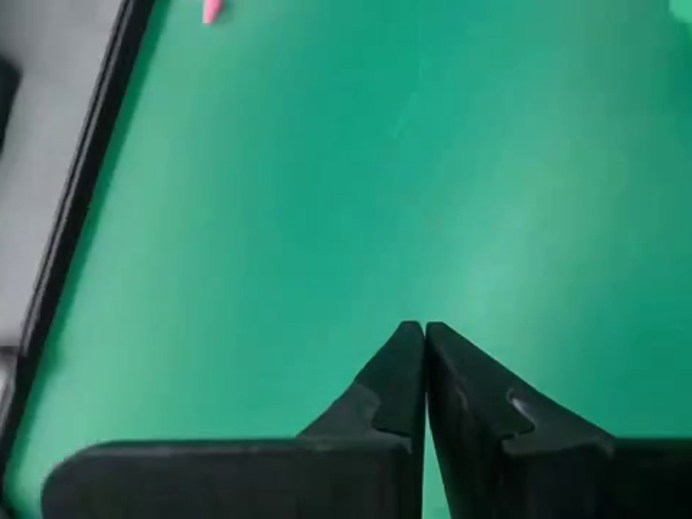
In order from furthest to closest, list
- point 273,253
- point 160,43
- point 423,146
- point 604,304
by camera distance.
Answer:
1. point 160,43
2. point 273,253
3. point 423,146
4. point 604,304

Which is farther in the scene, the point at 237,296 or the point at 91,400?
the point at 91,400

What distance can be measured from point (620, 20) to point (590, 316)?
0.155m

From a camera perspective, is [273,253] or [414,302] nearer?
[414,302]

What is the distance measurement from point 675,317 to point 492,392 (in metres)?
0.204

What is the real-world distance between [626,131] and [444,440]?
217 mm

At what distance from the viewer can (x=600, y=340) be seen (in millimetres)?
236

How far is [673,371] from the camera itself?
0.711 ft

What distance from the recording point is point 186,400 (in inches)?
16.43

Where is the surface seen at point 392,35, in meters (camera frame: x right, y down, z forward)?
(0.031, -0.147, 0.305)

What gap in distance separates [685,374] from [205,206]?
1.171 feet

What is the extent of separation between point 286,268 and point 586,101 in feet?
0.744

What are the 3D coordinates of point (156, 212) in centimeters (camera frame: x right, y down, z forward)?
(-17.4, -4.3, 44.2)

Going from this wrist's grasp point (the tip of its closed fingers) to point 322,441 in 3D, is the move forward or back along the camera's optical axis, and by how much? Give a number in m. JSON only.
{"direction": "back", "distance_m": 0.072}

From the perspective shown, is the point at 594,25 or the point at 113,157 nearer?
the point at 594,25

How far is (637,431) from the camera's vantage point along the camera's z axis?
0.225 meters

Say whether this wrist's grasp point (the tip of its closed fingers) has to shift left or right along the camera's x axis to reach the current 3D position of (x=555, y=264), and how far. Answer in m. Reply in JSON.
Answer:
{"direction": "right", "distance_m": 0.097}

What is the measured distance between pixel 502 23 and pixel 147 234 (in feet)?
1.148

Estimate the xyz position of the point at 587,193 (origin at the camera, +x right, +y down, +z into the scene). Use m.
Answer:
(0.129, -0.035, 0.239)

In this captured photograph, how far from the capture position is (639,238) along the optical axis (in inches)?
8.90

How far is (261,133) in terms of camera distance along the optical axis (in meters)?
0.371

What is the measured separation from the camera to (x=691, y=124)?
213 millimetres

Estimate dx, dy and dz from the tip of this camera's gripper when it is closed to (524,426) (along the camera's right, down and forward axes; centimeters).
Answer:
(0.5, 0.1, -5.0)

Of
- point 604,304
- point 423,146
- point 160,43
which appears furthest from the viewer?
point 160,43

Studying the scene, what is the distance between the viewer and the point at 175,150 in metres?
0.428

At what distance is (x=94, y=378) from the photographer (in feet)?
1.626

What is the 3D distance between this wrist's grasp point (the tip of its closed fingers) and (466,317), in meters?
0.177
